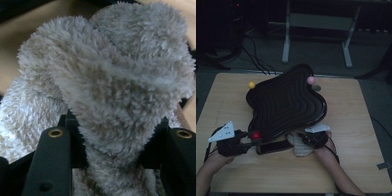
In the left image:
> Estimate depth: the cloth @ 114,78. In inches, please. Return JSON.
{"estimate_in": 2.8}
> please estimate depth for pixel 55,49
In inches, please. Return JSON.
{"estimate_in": 3.2}
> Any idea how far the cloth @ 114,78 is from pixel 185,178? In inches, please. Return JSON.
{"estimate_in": 1.7}
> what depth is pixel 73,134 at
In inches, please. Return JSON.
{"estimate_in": 3.1}
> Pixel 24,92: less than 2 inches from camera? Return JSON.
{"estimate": false}
